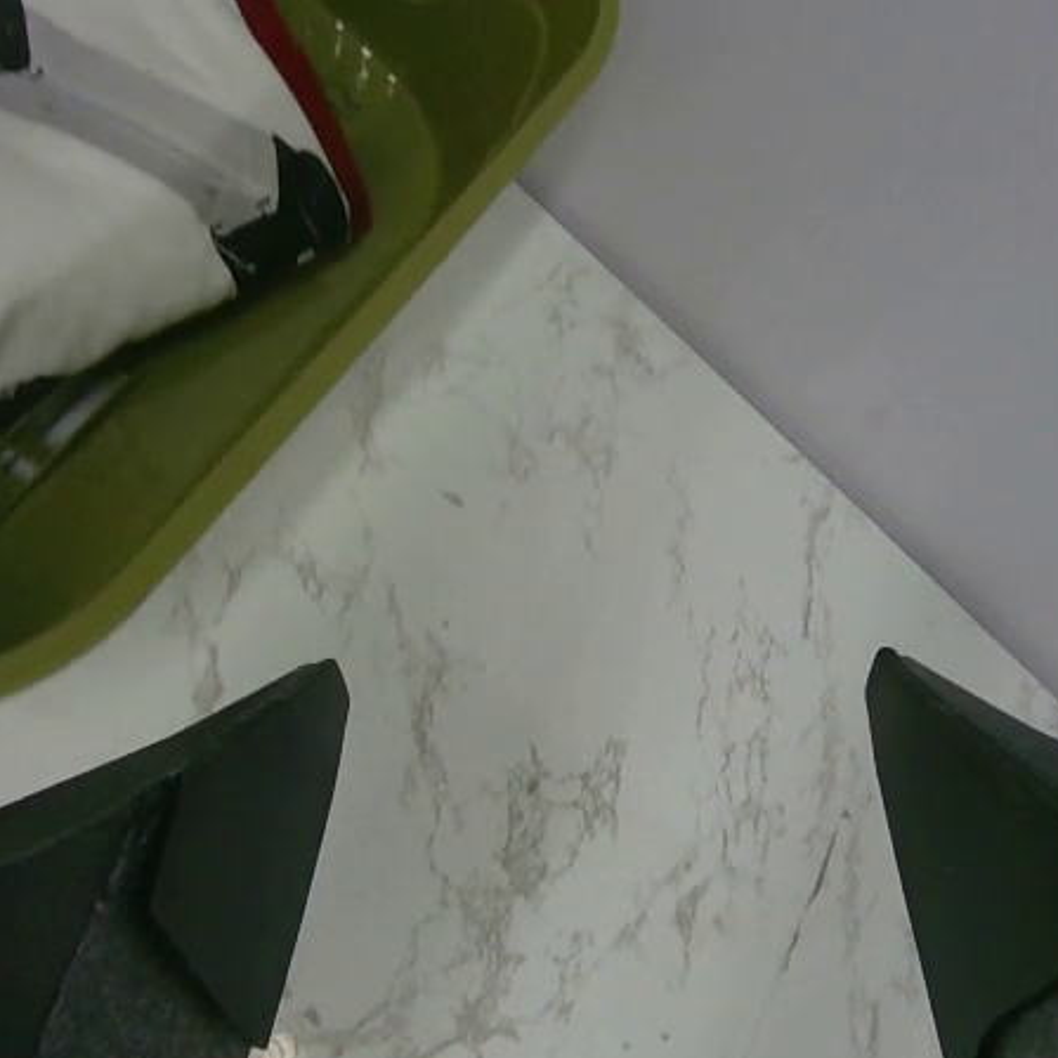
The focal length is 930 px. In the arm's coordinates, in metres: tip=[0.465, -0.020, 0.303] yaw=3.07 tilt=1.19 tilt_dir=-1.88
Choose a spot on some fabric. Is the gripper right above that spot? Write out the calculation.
Fabric: at (83, 173)
Where the gripper would land: (257, 755)
Offset right in the picture ≈ -0.091 m
Offset up in the picture ≈ 0.194 m
Picture right, in the arm's axes = (cos(yaw), sin(yaw)) = (cos(3.07), sin(3.07)) = (-0.997, 0.072)
Picture up, in the arm's axes = (-sin(yaw), cos(yaw)) = (-0.072, -0.997)
Move = offset right * picture right + offset up * picture up = -0.091 * (-0.997, 0.072) + 0.194 * (-0.072, -0.997) = (0.077, -0.200) m
Target = tip + move = (0.465, -0.020) + (0.077, -0.200) = (0.542, -0.220) m
Distance to move = sqrt(0.077^2 + (-0.200)^2) = 0.214 m
Lined up (within 0.02 m)? 0.214 >= 0.02, so no
